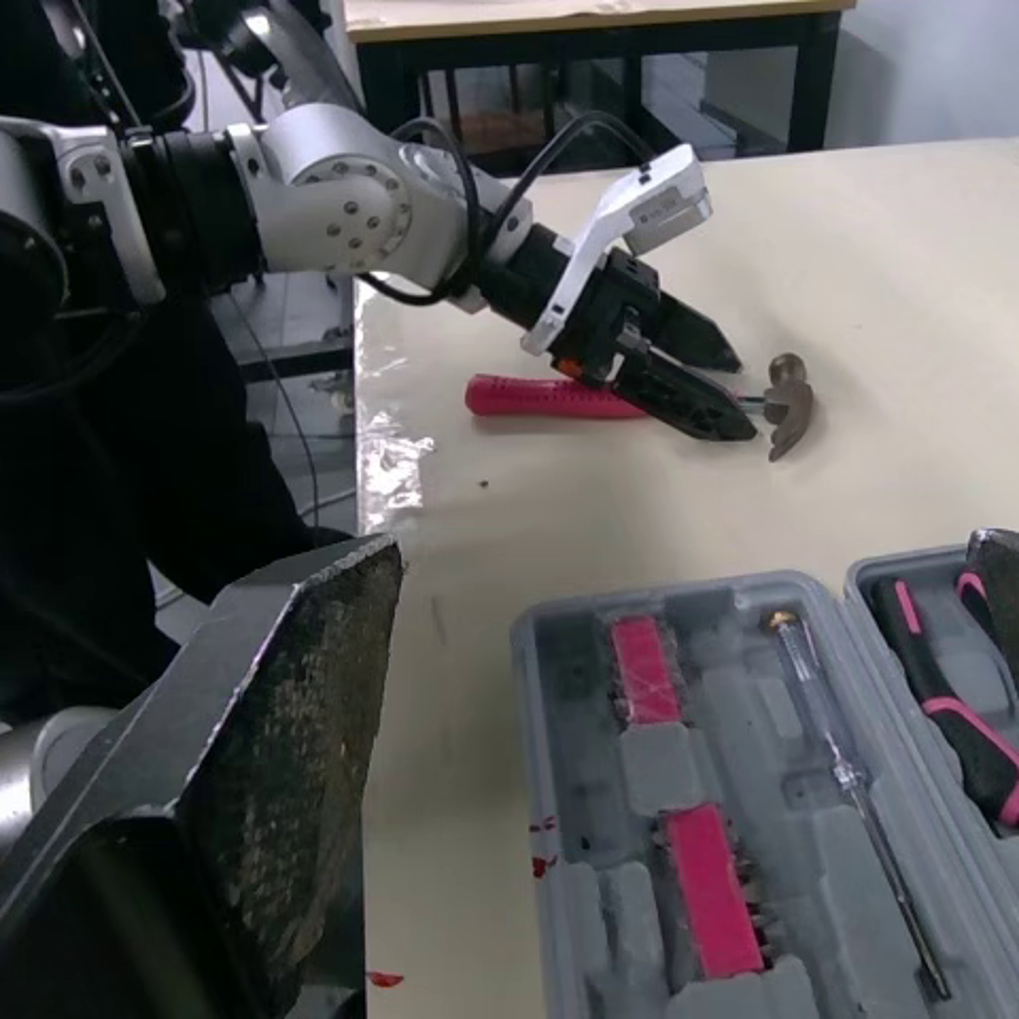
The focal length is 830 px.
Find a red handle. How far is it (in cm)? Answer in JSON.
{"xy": [491, 393], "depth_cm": 43.2}
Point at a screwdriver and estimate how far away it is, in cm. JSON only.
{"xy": [784, 625], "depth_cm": 30.6}
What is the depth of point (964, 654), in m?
0.295
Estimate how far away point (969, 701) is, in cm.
28.0
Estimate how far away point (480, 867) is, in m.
0.254
